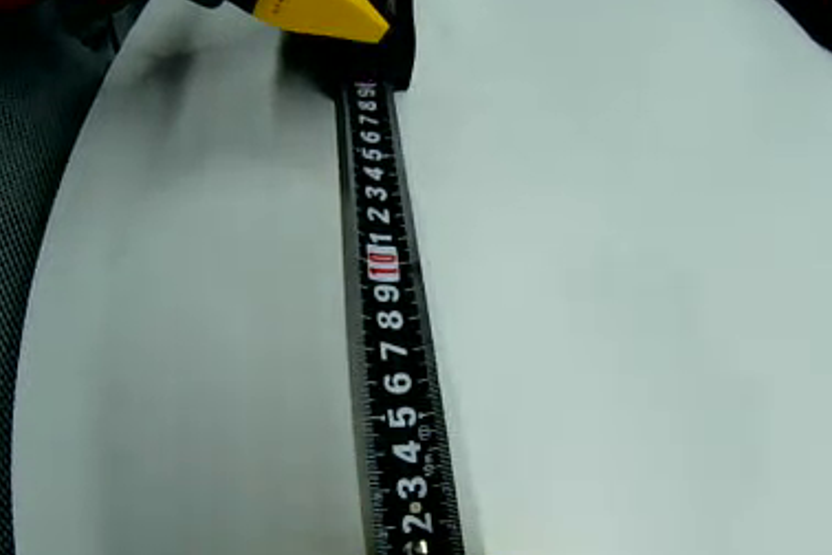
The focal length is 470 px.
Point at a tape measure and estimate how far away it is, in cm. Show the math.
Location: (401, 423)
Edge pixels: (351, 349), (430, 338)
Size in the image = √((430 − 351)² + (349 − 338)²) = 80 px
Physical size ≈ 2.2 cm
Depth = focal length × physical size ÷ size in the image = 470 × 2.2 ÷ 80 = 12.9 cm
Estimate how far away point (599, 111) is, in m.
0.177
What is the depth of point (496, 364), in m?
0.142
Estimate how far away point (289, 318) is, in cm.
14.8
